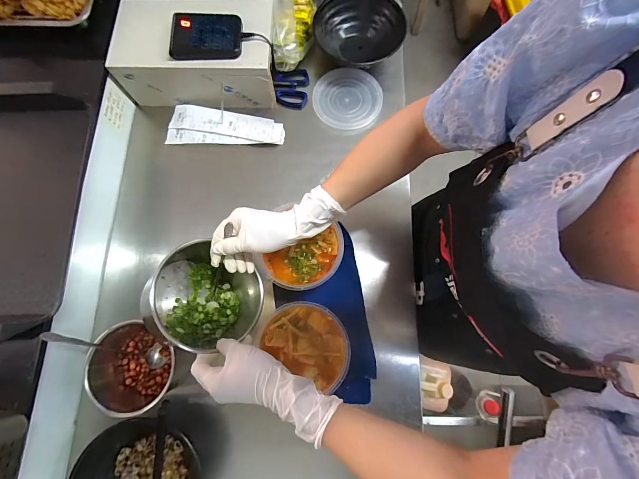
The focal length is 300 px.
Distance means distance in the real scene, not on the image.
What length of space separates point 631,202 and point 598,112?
68 mm

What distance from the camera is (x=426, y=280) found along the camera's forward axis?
503 millimetres

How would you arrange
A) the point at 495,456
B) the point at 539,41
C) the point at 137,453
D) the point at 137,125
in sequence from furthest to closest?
1. the point at 137,125
2. the point at 137,453
3. the point at 495,456
4. the point at 539,41

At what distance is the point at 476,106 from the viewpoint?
278 mm

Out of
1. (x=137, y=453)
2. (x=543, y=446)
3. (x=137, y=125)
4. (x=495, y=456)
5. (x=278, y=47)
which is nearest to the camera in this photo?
(x=543, y=446)

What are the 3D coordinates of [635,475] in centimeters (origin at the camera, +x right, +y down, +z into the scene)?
(18.9, 14.1, 17.8)

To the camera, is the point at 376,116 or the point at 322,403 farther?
the point at 376,116

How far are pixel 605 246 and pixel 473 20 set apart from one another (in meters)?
2.018

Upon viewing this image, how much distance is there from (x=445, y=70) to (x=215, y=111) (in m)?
1.624

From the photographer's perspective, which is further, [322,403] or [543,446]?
[322,403]

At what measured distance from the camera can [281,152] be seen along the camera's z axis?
2.080ft

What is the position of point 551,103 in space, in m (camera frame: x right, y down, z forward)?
(0.181, -0.106, 0.232)

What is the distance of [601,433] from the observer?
0.642 ft

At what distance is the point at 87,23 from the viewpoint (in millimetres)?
557

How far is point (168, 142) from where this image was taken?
25.15 inches

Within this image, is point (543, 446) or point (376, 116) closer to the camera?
point (543, 446)

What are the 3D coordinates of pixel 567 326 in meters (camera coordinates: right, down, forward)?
(0.182, 0.064, 0.219)

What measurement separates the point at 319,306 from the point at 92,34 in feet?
2.222

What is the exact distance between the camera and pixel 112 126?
603mm

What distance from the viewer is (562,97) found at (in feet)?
0.738

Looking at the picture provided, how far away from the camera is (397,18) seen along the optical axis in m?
0.594

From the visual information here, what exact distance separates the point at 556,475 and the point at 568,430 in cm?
3.3

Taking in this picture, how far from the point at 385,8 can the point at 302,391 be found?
72.6 cm
